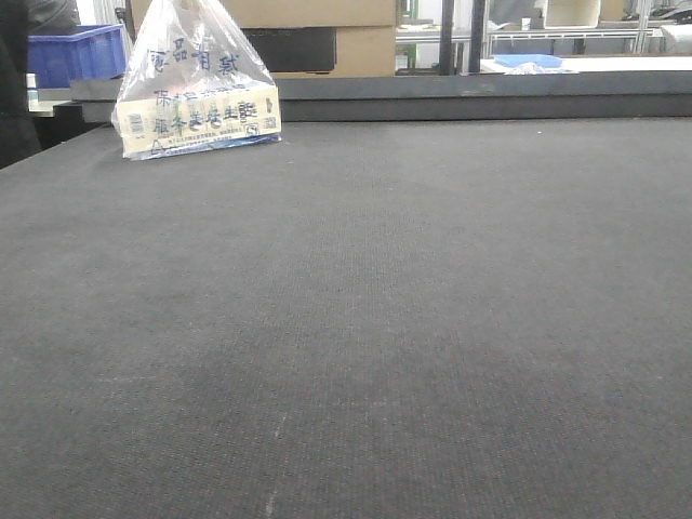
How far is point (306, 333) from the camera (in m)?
0.345
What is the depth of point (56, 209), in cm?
59.0
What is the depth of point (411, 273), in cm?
42.6
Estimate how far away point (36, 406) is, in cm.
28.4
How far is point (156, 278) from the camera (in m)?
0.418
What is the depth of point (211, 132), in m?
0.807
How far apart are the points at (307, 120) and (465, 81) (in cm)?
29.7
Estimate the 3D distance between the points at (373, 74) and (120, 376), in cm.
83.0
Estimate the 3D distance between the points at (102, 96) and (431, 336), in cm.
91.9
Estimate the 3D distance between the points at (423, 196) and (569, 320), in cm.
27.7
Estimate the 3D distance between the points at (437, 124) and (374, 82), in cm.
13.9
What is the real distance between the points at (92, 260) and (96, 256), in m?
0.008
